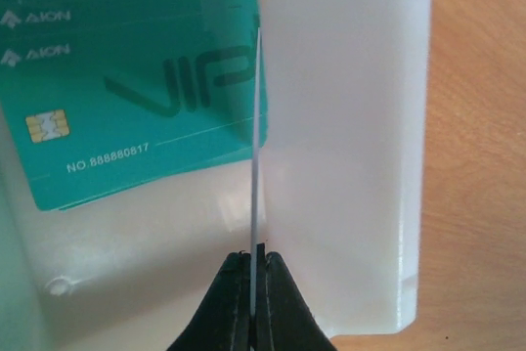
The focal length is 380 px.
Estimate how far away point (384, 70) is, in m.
0.103
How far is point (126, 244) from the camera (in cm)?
15.3
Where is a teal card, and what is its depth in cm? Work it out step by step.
Location: (113, 109)
Opposite edges: (10, 127), (252, 91)
Apparent size = √((252 - 10)² + (127 - 91)²) = 245 px
Physical size ≈ 8.4 cm
Distance from the camera = focal length · physical size / apparent size = 380 · 8.4 / 245 = 13.0 cm
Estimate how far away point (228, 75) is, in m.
0.145
